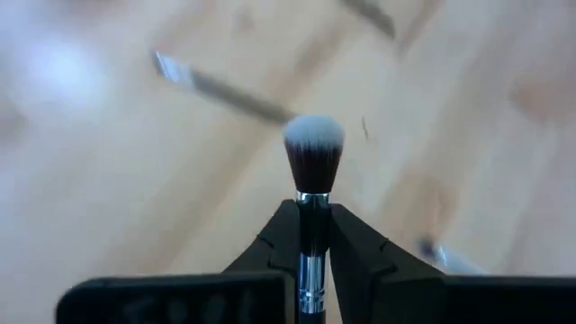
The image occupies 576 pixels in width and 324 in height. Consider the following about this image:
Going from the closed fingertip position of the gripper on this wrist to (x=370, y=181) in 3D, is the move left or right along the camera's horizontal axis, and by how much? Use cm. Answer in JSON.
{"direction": "right", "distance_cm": 4.5}

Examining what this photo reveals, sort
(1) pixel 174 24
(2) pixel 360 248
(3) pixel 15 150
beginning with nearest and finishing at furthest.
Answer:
(2) pixel 360 248 < (3) pixel 15 150 < (1) pixel 174 24

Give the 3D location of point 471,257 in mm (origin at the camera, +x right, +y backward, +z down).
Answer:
(118, -188, 61)

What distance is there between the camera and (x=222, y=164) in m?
0.202

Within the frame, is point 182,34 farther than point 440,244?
Yes

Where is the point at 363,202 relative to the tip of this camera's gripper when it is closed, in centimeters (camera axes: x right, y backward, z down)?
(3.9, -8.8, 0.6)

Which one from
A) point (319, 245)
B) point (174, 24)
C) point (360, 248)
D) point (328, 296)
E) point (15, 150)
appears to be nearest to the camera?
point (360, 248)

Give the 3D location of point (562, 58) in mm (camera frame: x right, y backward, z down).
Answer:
(229, -244, -90)

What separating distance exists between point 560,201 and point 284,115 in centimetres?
20.4

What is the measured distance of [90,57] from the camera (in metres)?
0.226

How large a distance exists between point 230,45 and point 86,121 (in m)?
0.121

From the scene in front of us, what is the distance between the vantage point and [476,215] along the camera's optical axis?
0.197 meters

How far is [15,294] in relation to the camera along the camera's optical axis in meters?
0.170

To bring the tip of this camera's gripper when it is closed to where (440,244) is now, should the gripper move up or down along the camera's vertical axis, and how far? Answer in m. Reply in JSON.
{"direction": "down", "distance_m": 0.033}

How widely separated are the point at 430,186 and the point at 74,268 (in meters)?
0.236

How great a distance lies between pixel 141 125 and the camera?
20.9 centimetres

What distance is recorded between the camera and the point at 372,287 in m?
0.063

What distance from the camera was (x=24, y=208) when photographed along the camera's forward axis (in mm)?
187

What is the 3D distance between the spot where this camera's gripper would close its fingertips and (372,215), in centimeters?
9.7

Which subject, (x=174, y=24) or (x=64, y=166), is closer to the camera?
(x=64, y=166)

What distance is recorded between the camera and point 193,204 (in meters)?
0.192

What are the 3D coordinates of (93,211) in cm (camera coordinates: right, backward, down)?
(-12.8, -18.8, 3.1)

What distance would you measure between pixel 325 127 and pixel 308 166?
0.014 meters

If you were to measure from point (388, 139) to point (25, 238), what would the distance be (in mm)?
248

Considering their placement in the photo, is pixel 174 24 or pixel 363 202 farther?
pixel 174 24

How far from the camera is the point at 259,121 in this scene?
0.213 m

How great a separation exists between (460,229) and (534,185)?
0.068 metres
